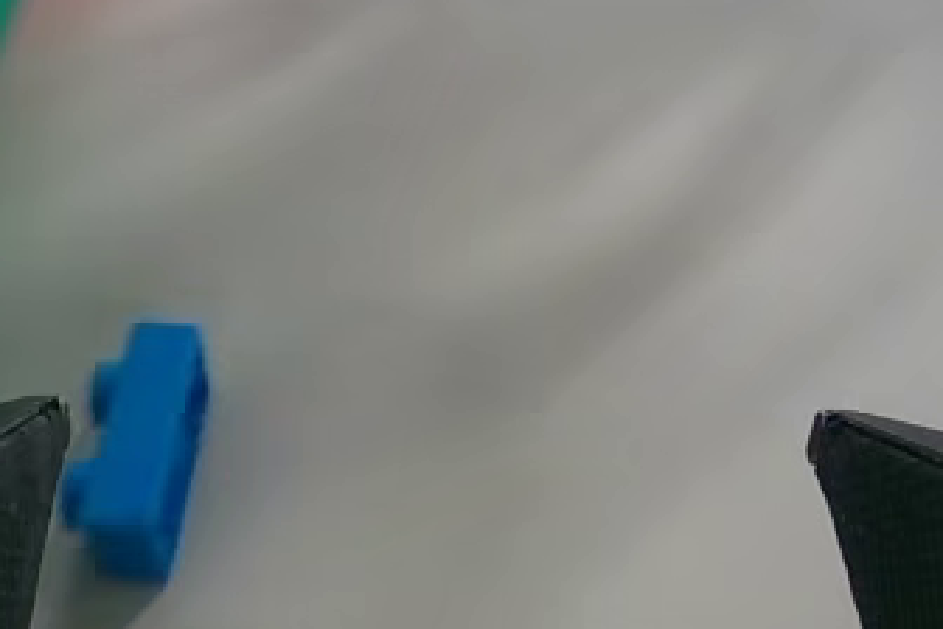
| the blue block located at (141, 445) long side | 3.7 cm |
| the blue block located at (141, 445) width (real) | 1.5 cm |
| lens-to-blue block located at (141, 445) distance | 14.6 cm |
